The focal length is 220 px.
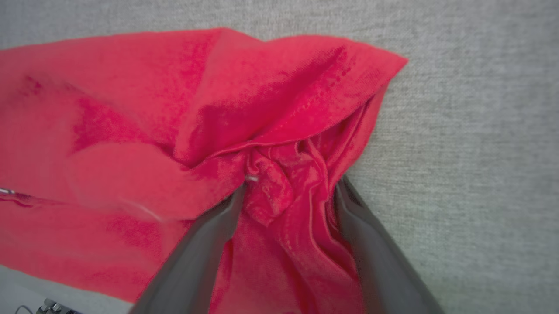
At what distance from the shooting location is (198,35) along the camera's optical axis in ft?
0.33

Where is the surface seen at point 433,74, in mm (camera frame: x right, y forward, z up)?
(59, 80, 32)

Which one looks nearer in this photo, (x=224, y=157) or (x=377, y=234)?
(x=377, y=234)

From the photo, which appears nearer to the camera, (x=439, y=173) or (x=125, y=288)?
(x=439, y=173)

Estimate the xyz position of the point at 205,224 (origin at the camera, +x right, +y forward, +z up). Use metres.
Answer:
(-0.025, 0.074, -0.024)

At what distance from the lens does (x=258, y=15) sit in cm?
9.6

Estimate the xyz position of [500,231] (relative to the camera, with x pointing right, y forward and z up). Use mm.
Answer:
(86, 80, -29)

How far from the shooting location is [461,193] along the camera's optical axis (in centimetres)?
8.2

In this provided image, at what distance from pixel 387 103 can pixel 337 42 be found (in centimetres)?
3.1

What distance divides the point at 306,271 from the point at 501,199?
0.08 metres

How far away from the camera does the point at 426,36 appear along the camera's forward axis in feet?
0.26

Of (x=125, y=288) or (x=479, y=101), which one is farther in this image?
(x=125, y=288)

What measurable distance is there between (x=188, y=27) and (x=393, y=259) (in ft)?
0.43

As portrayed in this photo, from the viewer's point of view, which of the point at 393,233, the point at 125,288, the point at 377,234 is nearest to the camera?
the point at 377,234

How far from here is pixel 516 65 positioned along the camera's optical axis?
73 millimetres

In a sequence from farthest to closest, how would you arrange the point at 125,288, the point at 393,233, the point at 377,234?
the point at 125,288 > the point at 393,233 > the point at 377,234

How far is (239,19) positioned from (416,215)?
0.380ft

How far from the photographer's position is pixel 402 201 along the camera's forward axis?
0.288ft

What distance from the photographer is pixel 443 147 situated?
0.08 meters

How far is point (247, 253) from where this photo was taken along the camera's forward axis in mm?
106

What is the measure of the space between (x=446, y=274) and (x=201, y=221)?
0.10 meters

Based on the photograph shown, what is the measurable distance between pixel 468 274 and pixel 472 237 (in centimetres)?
1.7

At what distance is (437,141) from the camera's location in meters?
0.08
